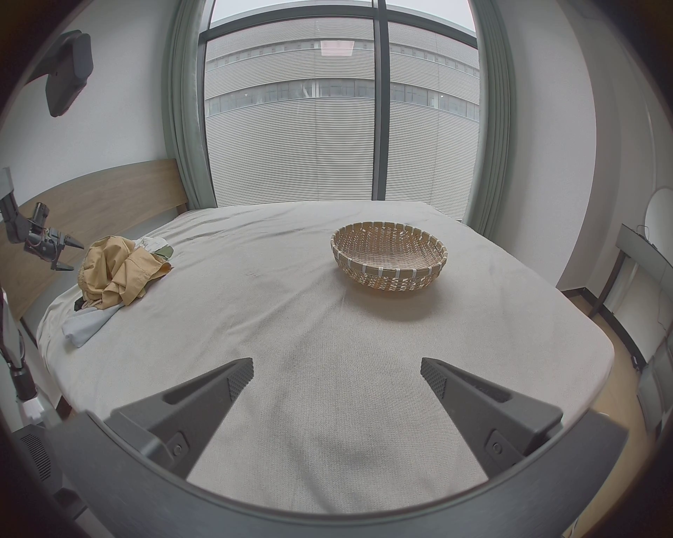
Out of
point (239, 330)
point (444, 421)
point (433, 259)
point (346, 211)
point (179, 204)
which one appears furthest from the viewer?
point (179, 204)

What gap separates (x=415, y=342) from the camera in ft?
0.87

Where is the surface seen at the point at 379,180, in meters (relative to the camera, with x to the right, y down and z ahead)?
(0.328, -0.672, 1.264)

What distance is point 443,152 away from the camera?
1.16 meters

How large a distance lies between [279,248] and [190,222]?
0.87 metres

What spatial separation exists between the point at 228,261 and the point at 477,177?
1.73m

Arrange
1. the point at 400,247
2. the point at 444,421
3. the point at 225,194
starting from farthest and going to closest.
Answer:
the point at 225,194 > the point at 400,247 > the point at 444,421

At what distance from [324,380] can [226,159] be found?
172.9 centimetres

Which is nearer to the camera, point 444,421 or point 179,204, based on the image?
point 444,421

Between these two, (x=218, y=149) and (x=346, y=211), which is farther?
(x=218, y=149)

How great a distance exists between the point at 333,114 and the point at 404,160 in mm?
646

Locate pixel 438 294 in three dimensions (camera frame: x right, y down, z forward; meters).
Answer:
(0.226, 0.055, 0.365)

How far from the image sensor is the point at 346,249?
0.50 metres

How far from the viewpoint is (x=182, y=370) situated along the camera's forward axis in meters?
0.21

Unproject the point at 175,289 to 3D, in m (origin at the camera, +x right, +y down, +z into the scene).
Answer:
(-0.434, 0.052, 0.392)

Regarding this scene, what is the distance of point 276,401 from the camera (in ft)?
0.62

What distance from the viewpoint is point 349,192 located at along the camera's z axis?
1430mm

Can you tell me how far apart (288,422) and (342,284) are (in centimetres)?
28.6

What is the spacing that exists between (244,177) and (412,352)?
1.65m

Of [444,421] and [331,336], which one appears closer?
[444,421]

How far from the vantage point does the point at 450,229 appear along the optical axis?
0.76 m

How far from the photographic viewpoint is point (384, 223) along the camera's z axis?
52.7cm

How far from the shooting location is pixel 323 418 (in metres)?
0.17
